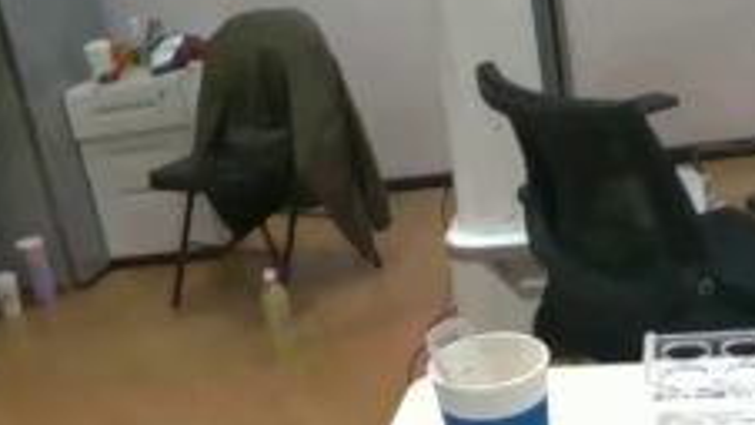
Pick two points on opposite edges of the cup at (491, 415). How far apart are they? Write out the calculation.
Physical size: about 6.4 cm
Edges: (441, 417), (544, 413)
Size in pixels = sqrt((544 - 441)^2 + (417 - 413)^2) = 103 px
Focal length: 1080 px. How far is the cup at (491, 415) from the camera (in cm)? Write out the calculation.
Depth = focal length * physical size / size in pixels = 1080 * 6.4 / 103 = 67.1 cm
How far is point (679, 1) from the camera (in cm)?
338.7
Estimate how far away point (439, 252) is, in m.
3.12
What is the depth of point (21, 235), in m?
3.45
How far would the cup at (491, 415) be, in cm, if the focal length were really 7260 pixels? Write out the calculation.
Depth = focal length * physical size / size in pixels = 7260 * 6.4 / 103 = 451.1 cm
